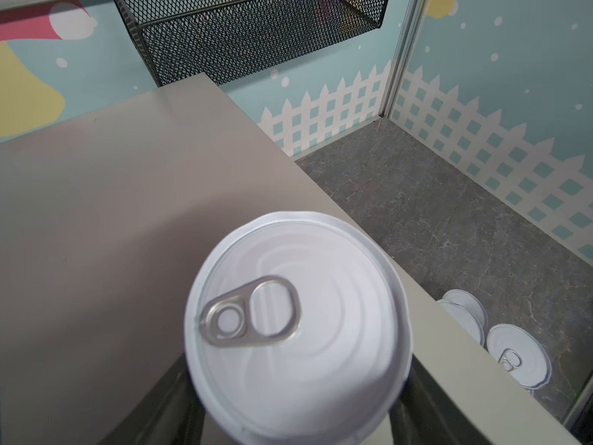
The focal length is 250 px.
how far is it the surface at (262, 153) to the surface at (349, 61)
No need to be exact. approximately 23 in
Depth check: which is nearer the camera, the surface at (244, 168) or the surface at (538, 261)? the surface at (244, 168)
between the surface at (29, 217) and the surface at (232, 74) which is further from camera the surface at (232, 74)
